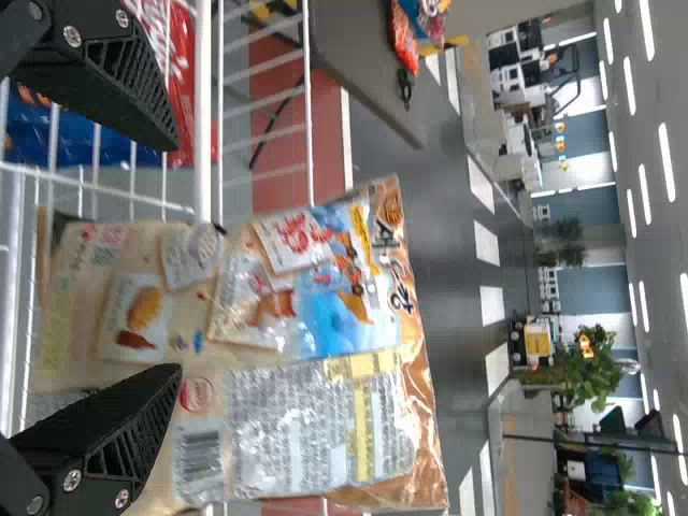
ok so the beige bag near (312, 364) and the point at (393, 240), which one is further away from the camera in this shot point at (393, 240)
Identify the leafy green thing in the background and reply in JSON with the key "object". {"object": "plant"}
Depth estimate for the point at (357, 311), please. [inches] 8
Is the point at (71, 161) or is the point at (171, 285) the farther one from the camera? point at (71, 161)
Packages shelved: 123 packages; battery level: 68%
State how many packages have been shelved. So far, 123 packages have been shelved.
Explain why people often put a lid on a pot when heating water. A lid traps heat and steam, so the water boils sooner and uses less energy.
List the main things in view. In view are black gripper fingers, a white wire rack, snack packages, a dark table, green plants and ceiling lights.
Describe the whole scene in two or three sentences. The photo is turned on its side and shows a large indoor space with a dark floor and rows of bright ceiling lights. Up close, two black gripper fingers are near a beige package with printed pictures, beside a white wire rack. Plants and various pieces of equipment stand in the background.
